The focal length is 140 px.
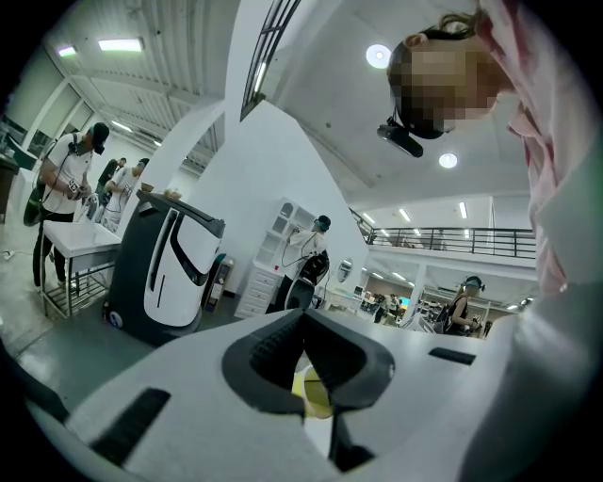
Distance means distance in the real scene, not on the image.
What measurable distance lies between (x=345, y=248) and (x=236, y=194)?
241.0cm

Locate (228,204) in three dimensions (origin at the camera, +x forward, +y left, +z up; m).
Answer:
(2.022, 1.126, 0.544)

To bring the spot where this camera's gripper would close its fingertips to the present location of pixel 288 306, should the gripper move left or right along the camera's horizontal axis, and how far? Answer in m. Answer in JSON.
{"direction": "left", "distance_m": 0.143}

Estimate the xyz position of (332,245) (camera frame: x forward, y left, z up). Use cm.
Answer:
(288.4, -62.9, -10.9)

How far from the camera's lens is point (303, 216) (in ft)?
7.842

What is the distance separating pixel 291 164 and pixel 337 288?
8.823 ft

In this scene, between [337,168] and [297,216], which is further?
[337,168]

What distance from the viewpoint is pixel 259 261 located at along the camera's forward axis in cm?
209.0

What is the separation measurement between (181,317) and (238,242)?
4.824 ft

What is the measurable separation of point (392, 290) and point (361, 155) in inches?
264.58

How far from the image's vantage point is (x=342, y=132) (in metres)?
4.390

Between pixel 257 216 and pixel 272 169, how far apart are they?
87.5 centimetres

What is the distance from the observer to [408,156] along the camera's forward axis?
12.979 feet

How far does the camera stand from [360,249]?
3.321 metres

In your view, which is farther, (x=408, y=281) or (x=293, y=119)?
(x=408, y=281)

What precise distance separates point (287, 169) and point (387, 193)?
561.4 cm

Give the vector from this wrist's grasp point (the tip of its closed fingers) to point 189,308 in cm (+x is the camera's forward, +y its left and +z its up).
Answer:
(69.8, 80.9, -43.9)

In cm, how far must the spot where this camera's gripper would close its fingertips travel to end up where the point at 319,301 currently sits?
255.4

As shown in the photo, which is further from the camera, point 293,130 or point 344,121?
point 344,121

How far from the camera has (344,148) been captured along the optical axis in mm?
5047

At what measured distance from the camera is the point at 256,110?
6.895 ft

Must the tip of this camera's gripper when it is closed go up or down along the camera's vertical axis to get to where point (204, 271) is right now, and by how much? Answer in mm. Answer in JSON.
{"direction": "down", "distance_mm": 177}

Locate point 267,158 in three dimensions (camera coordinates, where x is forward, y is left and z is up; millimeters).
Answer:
(2249, 600, 1422)

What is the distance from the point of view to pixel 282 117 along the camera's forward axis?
2.328 meters

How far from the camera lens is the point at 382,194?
6.158 meters

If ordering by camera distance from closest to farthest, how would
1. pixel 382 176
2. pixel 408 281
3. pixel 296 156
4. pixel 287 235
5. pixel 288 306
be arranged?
pixel 288 306 < pixel 287 235 < pixel 296 156 < pixel 382 176 < pixel 408 281

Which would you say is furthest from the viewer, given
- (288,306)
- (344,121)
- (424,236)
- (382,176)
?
(382,176)
